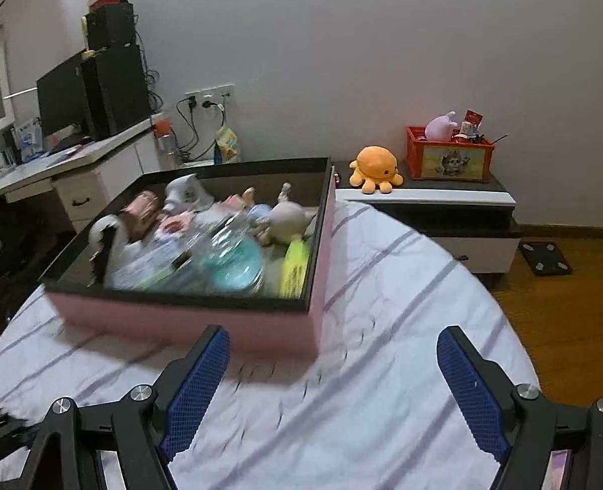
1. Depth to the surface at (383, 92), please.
About 1118 millimetres
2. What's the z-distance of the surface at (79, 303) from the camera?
About 224 millimetres
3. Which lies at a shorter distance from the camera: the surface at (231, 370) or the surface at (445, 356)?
The surface at (445, 356)
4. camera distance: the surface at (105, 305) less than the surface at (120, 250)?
Yep
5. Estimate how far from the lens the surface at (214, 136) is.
About 1317 millimetres
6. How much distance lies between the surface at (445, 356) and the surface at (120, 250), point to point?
About 289 millimetres
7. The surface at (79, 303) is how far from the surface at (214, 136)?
About 1238 millimetres
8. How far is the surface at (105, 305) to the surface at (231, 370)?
About 118 millimetres
